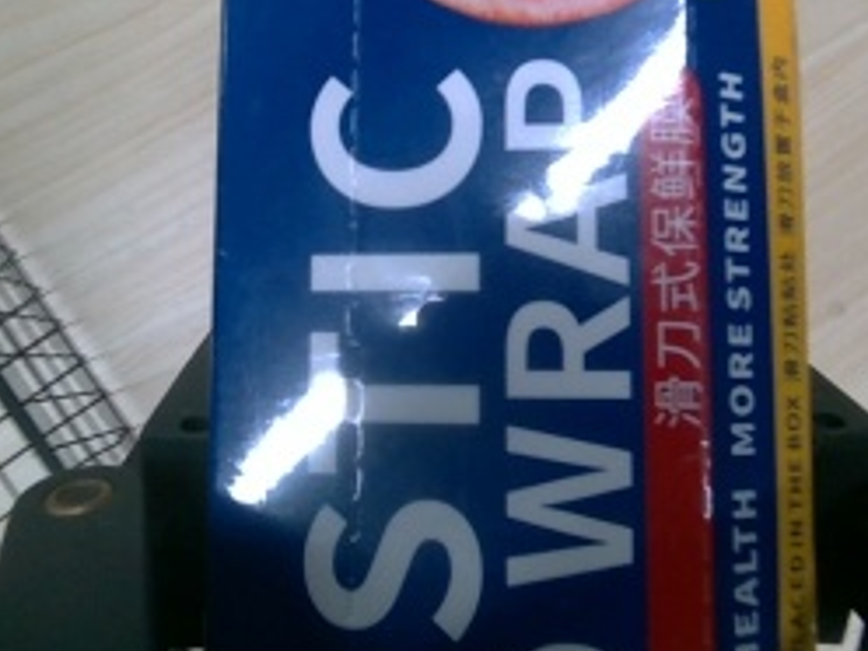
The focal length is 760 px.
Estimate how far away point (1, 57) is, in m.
0.240
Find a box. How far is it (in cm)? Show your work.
Location: (512, 533)
Edges: (215, 307), (803, 307)
Size in pixels = 803 - 215 = 588 px
Actual size: about 5.4 cm
Depth = focal length * actual size / size in pixels = 760 * 5.4 / 588 = 7.0 cm
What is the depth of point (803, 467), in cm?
6.9
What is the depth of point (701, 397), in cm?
6.8
